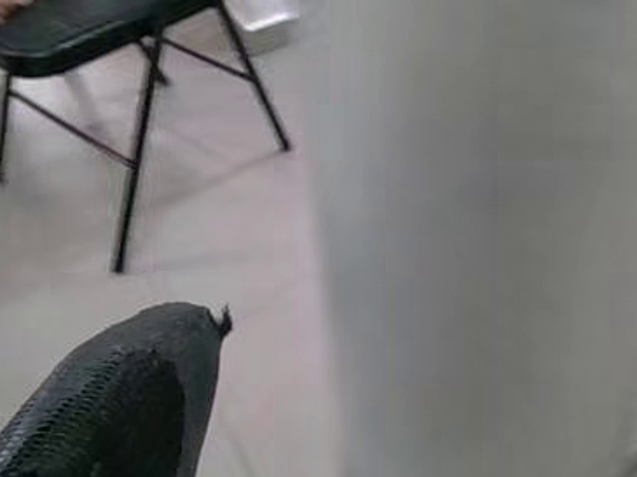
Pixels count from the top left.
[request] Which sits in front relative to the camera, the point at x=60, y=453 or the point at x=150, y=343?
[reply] point at x=60, y=453
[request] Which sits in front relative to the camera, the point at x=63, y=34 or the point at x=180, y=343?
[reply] point at x=180, y=343
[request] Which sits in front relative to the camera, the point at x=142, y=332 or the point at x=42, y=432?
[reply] point at x=42, y=432
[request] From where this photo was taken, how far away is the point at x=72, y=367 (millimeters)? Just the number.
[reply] 79
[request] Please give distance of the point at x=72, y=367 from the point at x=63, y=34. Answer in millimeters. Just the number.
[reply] 1063
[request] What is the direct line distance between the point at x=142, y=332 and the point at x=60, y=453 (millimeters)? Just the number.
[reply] 26
